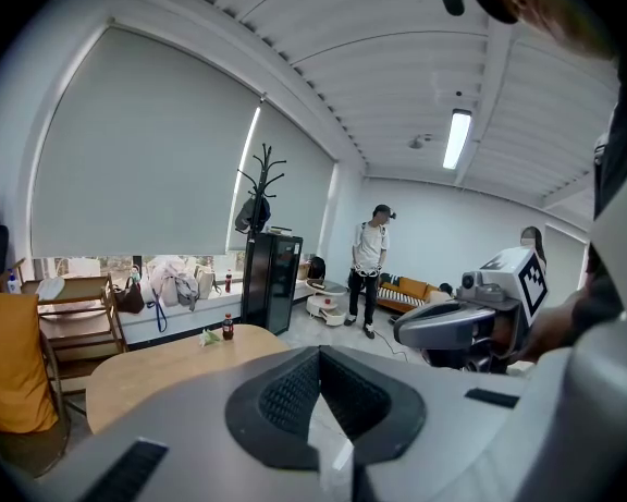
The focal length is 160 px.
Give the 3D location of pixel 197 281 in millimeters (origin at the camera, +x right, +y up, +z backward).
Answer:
(-1026, -258, -1260)

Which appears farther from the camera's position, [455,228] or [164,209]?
[455,228]

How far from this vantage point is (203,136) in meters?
1.14

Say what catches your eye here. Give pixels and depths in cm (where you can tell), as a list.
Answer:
- person (371, 270): 194.6 cm
- table (148, 372)
- bottle (228, 328): 78.2 cm

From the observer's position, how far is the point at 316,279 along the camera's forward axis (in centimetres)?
251.9

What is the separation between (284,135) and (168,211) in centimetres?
158.4

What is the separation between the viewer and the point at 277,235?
1371 millimetres

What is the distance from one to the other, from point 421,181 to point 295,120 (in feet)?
8.69

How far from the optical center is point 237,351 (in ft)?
2.41

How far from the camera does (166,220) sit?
1.08 meters

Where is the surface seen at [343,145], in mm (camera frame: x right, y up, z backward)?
(487, 1749, -2452)

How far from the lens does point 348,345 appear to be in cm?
165.5

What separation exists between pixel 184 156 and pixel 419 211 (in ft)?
12.21

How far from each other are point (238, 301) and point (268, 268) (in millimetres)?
584

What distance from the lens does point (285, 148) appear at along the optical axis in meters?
1.90

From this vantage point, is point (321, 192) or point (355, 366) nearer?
point (355, 366)

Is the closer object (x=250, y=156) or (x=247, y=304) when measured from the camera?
(x=247, y=304)

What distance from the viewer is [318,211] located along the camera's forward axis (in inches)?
109.29
